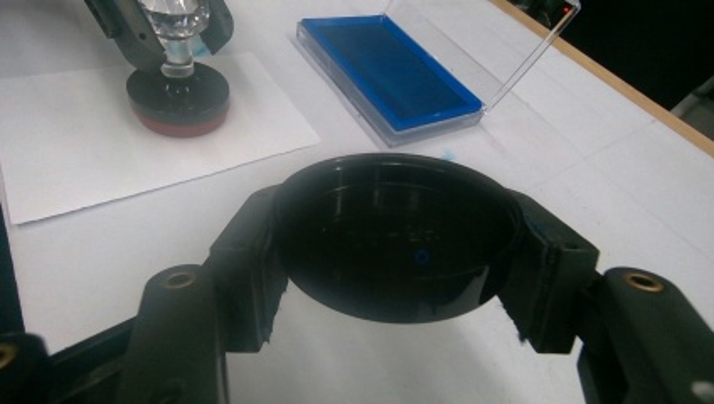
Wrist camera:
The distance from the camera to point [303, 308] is 158 mm.
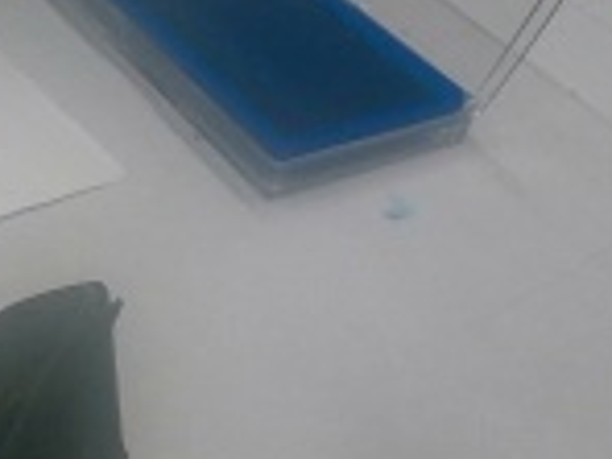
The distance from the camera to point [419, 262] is 262 mm.
